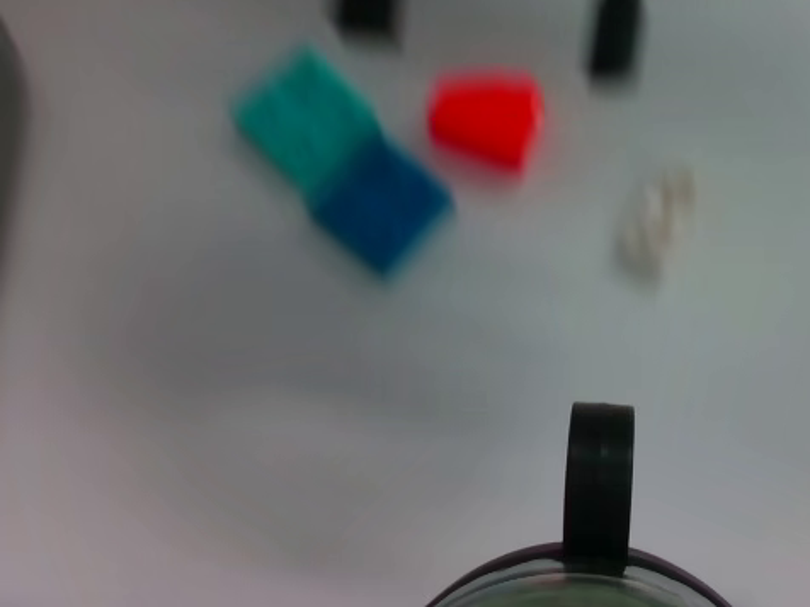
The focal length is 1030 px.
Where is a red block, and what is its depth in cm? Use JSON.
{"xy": [485, 114], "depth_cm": 32.2}
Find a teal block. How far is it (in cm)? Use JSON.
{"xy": [303, 118], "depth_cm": 32.1}
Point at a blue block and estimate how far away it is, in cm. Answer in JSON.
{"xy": [383, 206], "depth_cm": 31.1}
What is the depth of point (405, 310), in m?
0.309
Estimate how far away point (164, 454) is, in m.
0.286
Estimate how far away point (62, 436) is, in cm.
28.6
